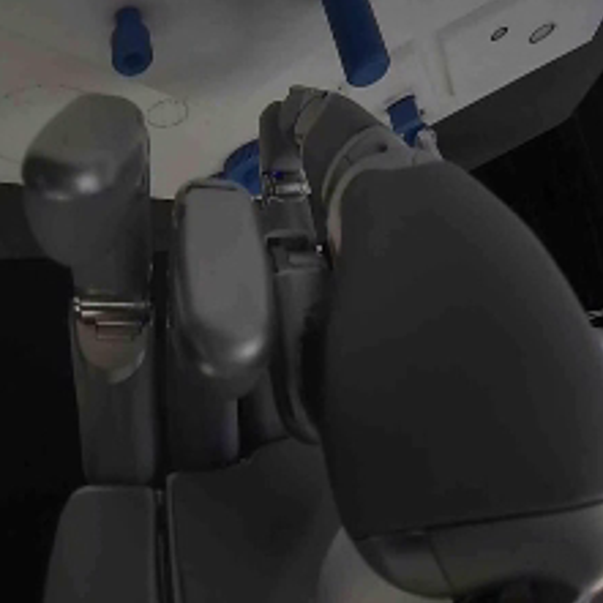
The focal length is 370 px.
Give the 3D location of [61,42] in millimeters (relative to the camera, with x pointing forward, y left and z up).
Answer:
(93, 81, 62)

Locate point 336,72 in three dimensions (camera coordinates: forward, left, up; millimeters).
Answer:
(191, -19, 104)

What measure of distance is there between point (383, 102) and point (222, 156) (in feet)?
0.387

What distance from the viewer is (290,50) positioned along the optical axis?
0.463 feet

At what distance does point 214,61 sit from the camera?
0.132 metres

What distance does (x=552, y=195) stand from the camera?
1.362 meters

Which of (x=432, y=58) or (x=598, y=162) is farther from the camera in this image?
(x=598, y=162)

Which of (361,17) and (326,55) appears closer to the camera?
(361,17)

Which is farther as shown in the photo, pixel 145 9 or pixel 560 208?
pixel 560 208

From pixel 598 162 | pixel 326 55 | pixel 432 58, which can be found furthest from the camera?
pixel 598 162

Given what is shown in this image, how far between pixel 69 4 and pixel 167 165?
14.5cm

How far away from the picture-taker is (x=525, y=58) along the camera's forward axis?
23.9 centimetres

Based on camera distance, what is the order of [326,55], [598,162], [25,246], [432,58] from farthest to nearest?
1. [598,162]
2. [25,246]
3. [432,58]
4. [326,55]

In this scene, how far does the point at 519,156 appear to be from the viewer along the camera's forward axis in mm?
1388

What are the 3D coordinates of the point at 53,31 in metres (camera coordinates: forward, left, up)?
(0.088, 0.081, 0.062)

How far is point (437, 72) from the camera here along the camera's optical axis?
223 mm

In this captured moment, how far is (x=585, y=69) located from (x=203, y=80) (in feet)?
1.568

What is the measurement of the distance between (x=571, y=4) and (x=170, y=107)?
0.271 metres

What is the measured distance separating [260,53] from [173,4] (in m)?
0.047

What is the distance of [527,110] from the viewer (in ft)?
1.383

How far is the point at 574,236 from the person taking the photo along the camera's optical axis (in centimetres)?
135.0

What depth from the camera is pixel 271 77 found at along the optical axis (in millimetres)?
156
